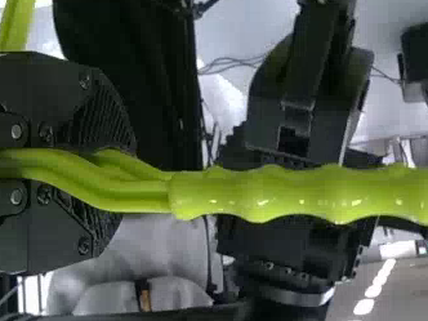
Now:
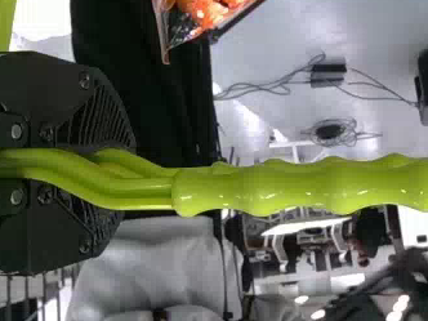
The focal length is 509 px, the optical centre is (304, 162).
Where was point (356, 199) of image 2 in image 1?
moved
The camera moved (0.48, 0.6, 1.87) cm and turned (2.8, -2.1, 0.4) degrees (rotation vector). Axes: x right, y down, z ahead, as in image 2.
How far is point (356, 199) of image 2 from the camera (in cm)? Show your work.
In image 1: it moved, so can't triangulate
Depth ≈ 14.0 cm
